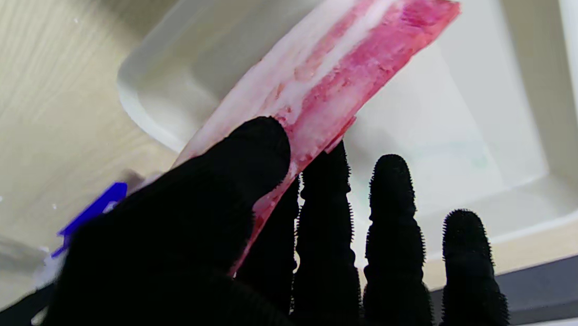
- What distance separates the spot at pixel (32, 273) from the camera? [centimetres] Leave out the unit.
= 48.8
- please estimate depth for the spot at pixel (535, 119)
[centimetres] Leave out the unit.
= 20.2
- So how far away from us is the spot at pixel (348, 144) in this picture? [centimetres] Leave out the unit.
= 23.4
